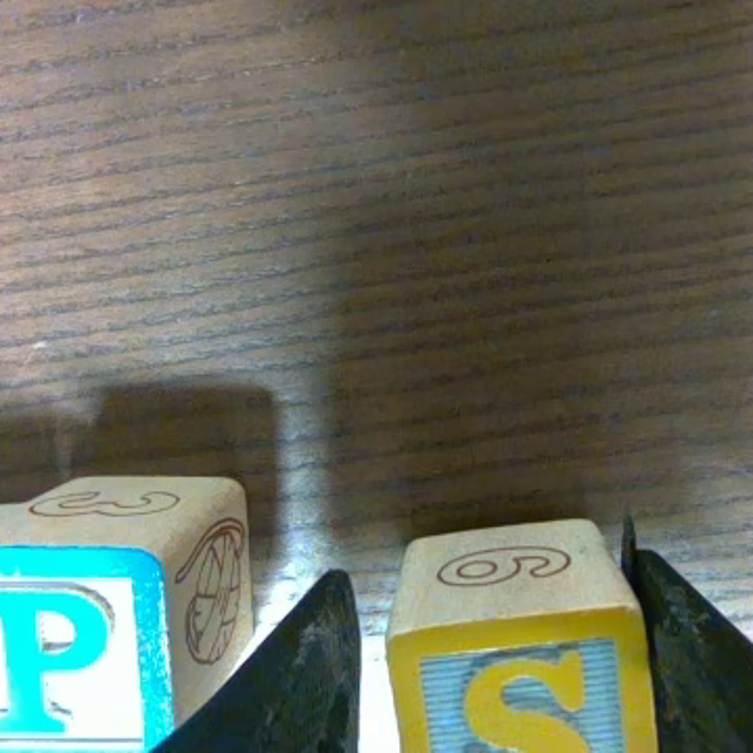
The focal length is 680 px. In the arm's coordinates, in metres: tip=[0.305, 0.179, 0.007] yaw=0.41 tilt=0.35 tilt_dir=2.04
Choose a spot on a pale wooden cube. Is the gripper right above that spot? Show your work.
Pale wooden cube: at (67, 605)
Going straight down, the gripper lands at: (470, 622)
Offset right in the picture: about -0.048 m
Offset up in the picture: about 0.008 m
Picture right, in the arm's axes = (cos(yaw), sin(yaw)) = (cos(0.41), sin(0.41)) = (0.917, 0.399)
Picture up, in the arm's axes = (-sin(yaw), cos(yaw)) = (-0.399, 0.917)
Move = offset right * picture right + offset up * picture up = -0.048 * (0.917, 0.399) + 0.008 * (-0.399, 0.917) = (-0.047, -0.012) m
Goal = tip + move = (0.305, 0.179) + (-0.047, -0.012) = (0.258, 0.167) m
Length of the move = sqrt((-0.047)^2 + (-0.012)^2) = 0.049 m
Lined up (within 0.02 m)? 0.049 >= 0.02, so no
